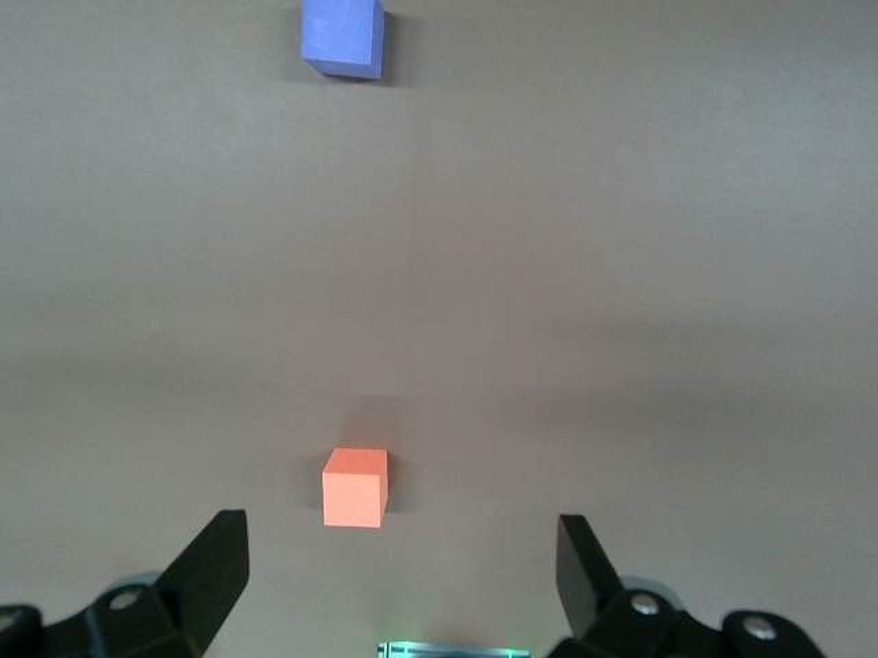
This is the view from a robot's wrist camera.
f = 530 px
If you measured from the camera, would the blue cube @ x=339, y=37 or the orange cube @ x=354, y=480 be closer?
blue cube
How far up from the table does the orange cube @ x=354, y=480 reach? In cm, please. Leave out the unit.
5.9
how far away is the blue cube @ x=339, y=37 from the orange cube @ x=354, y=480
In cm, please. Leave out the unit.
41.7
